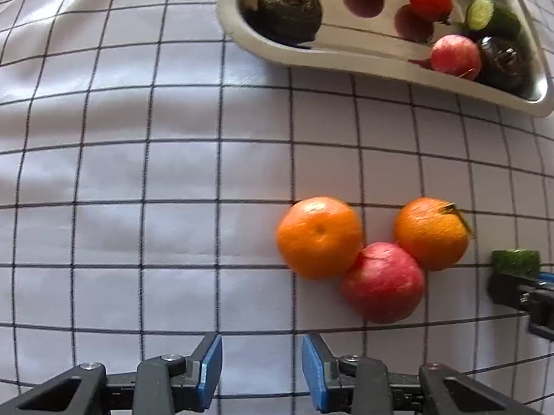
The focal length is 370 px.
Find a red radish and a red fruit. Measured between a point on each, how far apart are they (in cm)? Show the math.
Red radish: pixel (455, 54), depth ≈ 19.0 cm
Red fruit: pixel (383, 286), depth ≈ 17.1 cm
Offset in the image plane ≈ 15.9 cm
Depth offset = 19.0 - 17.1 = 1.9 cm
Total distance = sqrt(offset in the image plane^2 + depth offset^2) = sqrt(15.9^2 + 1.9^2) = 16.0 cm
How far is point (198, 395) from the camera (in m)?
0.099
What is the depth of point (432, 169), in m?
0.215
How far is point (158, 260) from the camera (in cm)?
19.3
